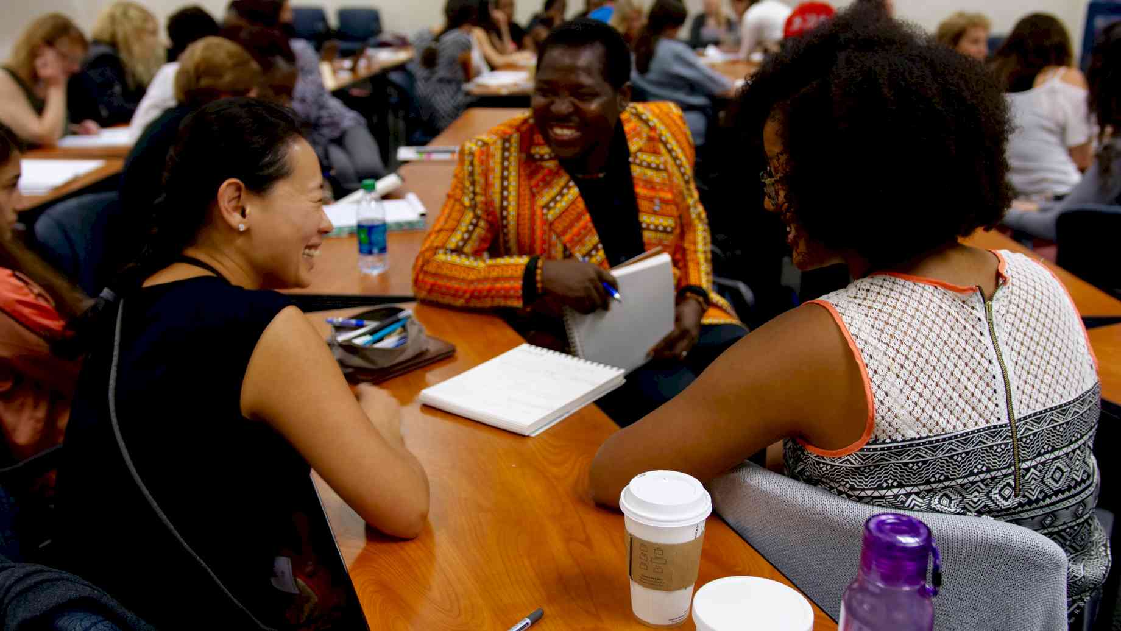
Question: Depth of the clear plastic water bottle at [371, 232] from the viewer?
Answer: Approximately 2.41 metres.

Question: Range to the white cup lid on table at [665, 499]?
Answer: Approximately 1.36 metres.

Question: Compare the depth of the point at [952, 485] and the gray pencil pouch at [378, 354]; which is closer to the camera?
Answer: The point at [952, 485] is the nearer one.

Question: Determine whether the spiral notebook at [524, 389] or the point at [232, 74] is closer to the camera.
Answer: The nearer one is the spiral notebook at [524, 389].

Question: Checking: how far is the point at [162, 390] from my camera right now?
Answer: Around 1.55 metres.

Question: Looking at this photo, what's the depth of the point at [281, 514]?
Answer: I'd say 1.67 metres.

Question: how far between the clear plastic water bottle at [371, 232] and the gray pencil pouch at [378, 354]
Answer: Estimated: 0.49 metres.

